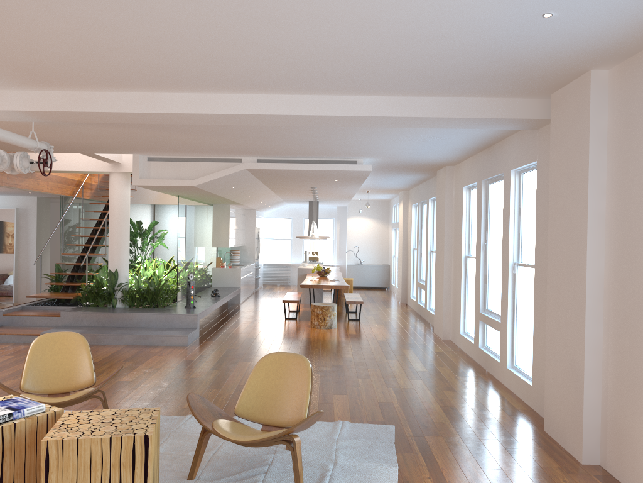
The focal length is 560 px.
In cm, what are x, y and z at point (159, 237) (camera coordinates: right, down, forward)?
(-371, -9, 1271)

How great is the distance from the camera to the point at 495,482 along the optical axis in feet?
12.0

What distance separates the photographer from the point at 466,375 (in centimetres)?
646

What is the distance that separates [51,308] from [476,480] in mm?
7637

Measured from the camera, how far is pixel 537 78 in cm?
418

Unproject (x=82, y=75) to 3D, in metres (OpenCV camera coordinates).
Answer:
(-1.84, -1.28, 4.29)

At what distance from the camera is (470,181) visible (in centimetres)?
768

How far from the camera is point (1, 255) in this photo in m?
12.2

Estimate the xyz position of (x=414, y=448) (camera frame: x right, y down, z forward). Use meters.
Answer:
(0.70, 1.56, 4.22)

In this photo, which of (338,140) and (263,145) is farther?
(263,145)

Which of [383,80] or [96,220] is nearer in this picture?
[383,80]

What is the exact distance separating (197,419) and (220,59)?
240 cm

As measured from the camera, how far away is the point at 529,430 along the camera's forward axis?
4652 millimetres

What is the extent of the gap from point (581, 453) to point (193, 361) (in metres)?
4.57

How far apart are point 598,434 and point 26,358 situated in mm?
4399

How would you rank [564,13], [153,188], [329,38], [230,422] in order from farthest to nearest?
[153,188]
[230,422]
[329,38]
[564,13]

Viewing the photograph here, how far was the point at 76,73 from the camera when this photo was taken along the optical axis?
424 centimetres

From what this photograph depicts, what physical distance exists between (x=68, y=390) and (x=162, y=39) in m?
2.90

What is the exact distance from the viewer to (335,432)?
4.48 meters

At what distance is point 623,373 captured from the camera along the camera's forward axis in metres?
3.68

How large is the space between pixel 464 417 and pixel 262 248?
1266 centimetres

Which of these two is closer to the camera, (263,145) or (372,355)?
(263,145)

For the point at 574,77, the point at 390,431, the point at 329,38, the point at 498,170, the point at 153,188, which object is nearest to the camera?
the point at 329,38
